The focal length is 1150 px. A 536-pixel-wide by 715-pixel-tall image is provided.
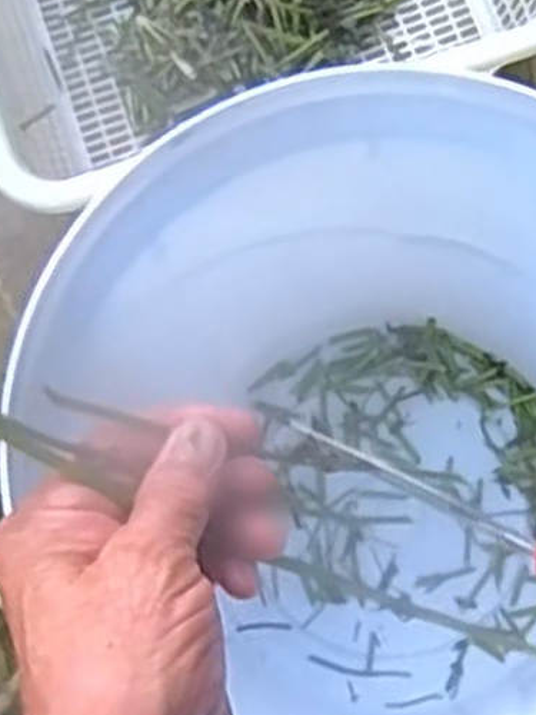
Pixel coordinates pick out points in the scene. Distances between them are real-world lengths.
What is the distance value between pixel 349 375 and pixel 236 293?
0.317 feet

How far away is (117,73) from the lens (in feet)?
2.837

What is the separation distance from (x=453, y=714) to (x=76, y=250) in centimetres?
43.8

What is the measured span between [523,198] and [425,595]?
0.325 metres

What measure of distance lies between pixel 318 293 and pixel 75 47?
0.901 ft

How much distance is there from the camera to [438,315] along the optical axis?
2.550 feet

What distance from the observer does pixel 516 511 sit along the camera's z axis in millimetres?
758

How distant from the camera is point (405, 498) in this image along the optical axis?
77.3 centimetres

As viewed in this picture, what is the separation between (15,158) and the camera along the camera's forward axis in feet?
2.487

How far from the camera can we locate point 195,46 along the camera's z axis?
0.844 meters

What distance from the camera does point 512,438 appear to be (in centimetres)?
77.3

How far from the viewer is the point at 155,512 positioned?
13.74 inches

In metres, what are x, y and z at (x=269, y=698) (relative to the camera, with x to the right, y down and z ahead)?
(0.002, 0.227, 0.767)

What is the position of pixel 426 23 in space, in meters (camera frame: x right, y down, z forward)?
(0.121, -0.254, 0.861)

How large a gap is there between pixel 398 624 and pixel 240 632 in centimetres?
10.5

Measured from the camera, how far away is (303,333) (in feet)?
2.655

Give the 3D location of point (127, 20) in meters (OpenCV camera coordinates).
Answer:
(-0.104, -0.252, 0.868)
